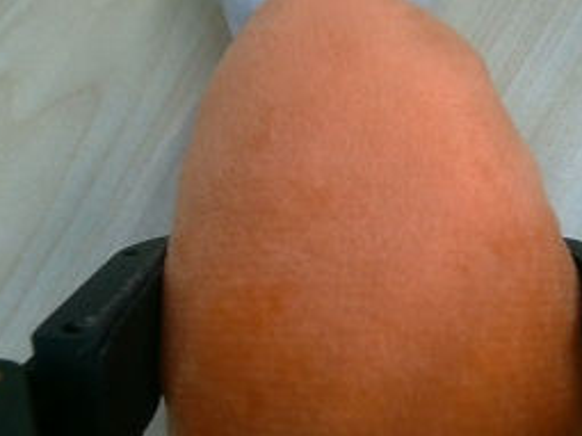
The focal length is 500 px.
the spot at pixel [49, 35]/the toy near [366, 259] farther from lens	spot at pixel [49, 35]
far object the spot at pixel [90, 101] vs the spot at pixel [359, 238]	spot at pixel [90, 101]
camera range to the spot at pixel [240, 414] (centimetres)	6.7
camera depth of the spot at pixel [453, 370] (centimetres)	6.5
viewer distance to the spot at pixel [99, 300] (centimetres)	7.3
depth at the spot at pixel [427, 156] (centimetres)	7.3
